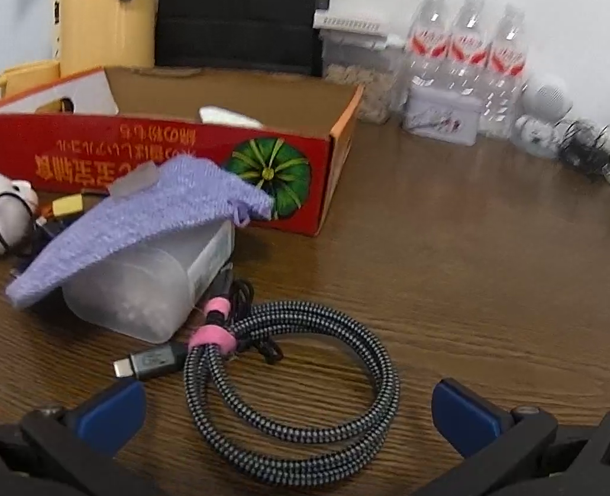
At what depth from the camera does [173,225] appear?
0.191 meters

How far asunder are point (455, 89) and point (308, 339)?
55.0 cm

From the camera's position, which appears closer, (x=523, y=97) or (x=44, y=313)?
(x=44, y=313)

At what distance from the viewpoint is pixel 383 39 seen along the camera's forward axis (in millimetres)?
524

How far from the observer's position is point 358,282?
0.849ft

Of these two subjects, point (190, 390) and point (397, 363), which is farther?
point (397, 363)

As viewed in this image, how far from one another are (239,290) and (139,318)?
4.9 cm

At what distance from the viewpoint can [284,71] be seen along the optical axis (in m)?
0.603

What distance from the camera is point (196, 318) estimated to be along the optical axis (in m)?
0.213

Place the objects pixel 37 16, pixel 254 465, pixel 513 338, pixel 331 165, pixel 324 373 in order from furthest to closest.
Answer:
pixel 37 16, pixel 331 165, pixel 513 338, pixel 324 373, pixel 254 465

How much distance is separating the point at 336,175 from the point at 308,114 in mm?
168

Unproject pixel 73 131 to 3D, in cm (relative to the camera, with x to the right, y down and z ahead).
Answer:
(-17.0, -8.9, 28.7)

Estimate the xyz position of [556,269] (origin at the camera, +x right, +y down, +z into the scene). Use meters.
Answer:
(0.197, 0.014, 0.304)

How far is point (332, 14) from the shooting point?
1.710 feet

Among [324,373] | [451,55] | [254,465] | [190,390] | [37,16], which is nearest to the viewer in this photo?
[254,465]

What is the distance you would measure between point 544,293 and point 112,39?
560mm

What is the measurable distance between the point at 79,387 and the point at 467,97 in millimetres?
586

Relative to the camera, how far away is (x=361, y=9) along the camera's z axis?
0.640 m

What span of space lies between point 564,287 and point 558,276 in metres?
0.013

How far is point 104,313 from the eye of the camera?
0.637ft

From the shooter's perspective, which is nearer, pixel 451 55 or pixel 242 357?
pixel 242 357

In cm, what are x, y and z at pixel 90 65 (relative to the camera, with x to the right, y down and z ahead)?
(-28.2, -24.9, 50.1)

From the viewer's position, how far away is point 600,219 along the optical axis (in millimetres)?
420
